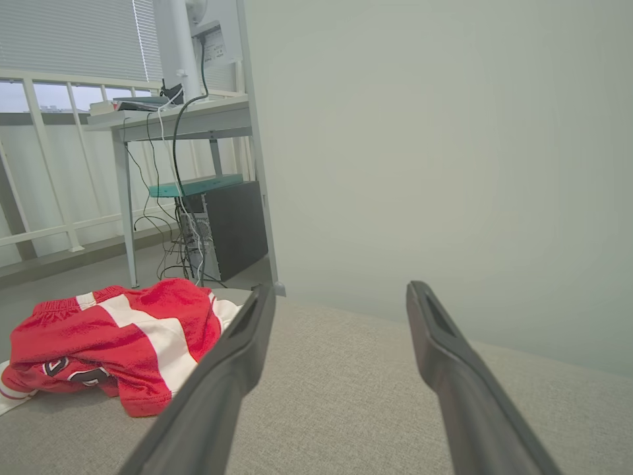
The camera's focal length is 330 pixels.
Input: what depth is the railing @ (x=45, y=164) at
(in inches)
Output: About 79.2 inches.
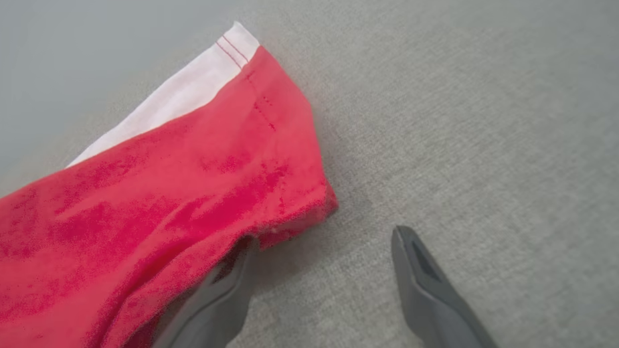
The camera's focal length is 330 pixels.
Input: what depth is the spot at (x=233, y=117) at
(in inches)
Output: About 6.0 inches.
